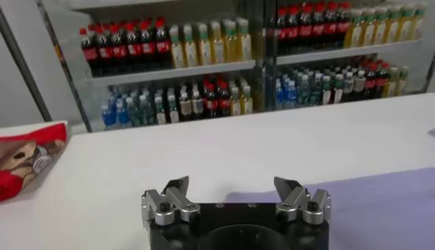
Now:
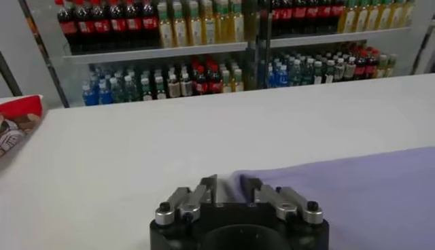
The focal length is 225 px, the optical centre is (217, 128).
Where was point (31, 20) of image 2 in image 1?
[58, 48]
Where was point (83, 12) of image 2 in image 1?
[103, 40]
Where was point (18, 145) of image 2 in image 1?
[47, 169]
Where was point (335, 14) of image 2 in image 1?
[341, 30]
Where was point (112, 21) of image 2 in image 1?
[128, 46]
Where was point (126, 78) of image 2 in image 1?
[141, 97]
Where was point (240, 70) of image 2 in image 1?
[249, 87]
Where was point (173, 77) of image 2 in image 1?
[185, 95]
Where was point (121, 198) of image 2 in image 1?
[129, 216]
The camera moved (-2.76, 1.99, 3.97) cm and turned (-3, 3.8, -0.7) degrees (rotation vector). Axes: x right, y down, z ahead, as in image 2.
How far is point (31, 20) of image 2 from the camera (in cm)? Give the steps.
Match in image 1: (58, 48)
Lens distortion: small
Corrected for the turn = (58, 48) rotated by (3, -3.8, 0.7) degrees = (32, 28)
Shift in y = 28 - 20 = 8 px, too small to triangulate
Estimated depth ~ 87.9 cm
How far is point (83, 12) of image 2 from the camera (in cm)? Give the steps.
Match in image 1: (103, 40)
Lens distortion: small
Corrected for the turn = (103, 40) rotated by (3, -3.8, 0.7) degrees = (82, 21)
Shift in y = 21 - 12 = 9 px, too small to triangulate
Estimated depth ~ 98.7 cm
